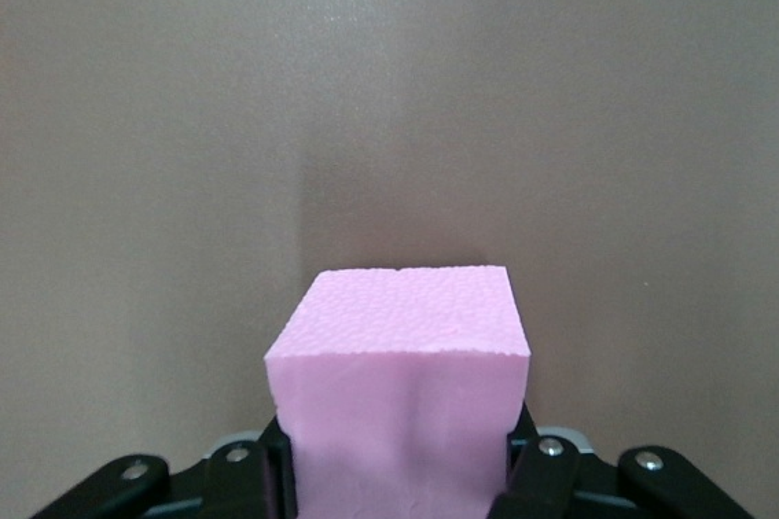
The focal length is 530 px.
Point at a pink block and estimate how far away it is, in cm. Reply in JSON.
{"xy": [399, 367], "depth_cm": 11.8}
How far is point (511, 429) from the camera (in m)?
0.123
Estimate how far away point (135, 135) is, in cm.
17.5
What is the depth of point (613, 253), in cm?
17.9
